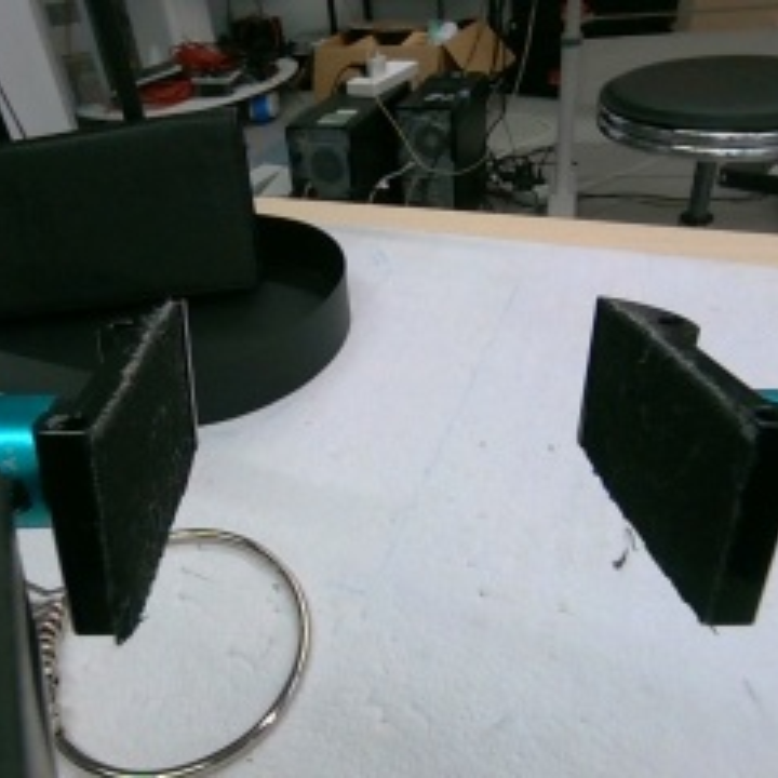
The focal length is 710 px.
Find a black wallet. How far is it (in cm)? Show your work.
Pixel: (89, 218)
Opposite edges: (72, 135), (98, 305)
Span in pixels = sqrt((98 - 72)^2 + (305 - 135)^2) = 172 px
Real span ≈ 9.0 cm
Depth = focal length * real span / span in pixels = 710 * 9.0 / 172 = 37.2 cm
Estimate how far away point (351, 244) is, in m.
0.431
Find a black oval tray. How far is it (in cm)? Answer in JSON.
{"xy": [30, 364], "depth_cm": 31.6}
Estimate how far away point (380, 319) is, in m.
0.358
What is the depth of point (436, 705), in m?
0.194
